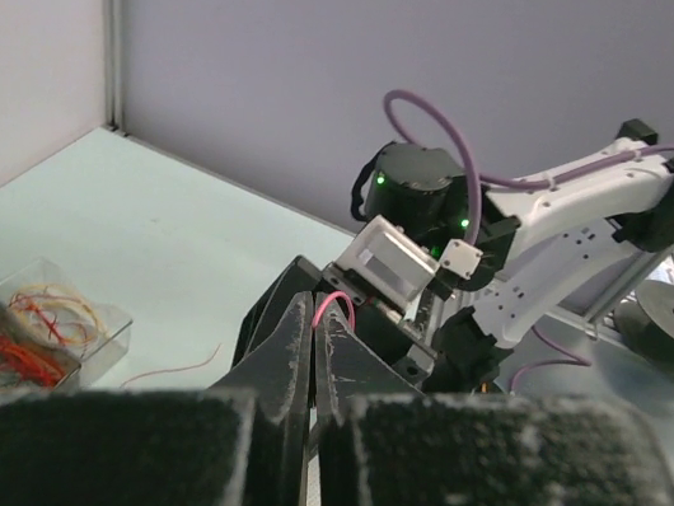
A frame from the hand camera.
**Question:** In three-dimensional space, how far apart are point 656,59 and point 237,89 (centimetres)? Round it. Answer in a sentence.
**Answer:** Point 656,59 and point 237,89 are 66 centimetres apart.

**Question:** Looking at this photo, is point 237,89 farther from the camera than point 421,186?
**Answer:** yes

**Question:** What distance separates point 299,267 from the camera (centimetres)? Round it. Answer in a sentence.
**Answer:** The distance between the lens and point 299,267 is 33 centimetres.

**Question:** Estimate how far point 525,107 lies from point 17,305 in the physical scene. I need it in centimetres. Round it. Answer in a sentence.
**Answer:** The distance separating point 17,305 and point 525,107 is roughly 77 centimetres.

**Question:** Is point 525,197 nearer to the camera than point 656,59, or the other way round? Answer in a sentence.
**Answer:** In the comparison between point 656,59 and point 525,197, the closer to the camera is point 525,197.

